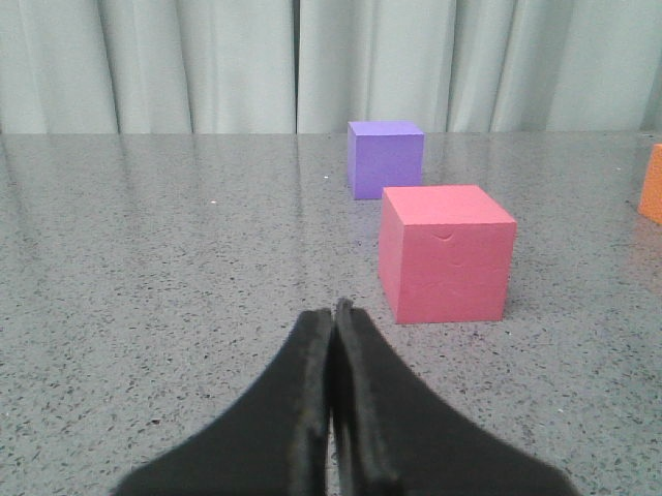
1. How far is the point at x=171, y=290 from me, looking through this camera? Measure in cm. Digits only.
31.3
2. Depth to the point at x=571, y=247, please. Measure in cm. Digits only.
37.5
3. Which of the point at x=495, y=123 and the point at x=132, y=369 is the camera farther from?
point at x=495, y=123
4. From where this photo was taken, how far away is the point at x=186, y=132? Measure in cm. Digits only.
71.1
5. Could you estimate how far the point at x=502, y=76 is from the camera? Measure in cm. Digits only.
71.4
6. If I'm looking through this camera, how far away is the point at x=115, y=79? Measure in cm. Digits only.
67.9
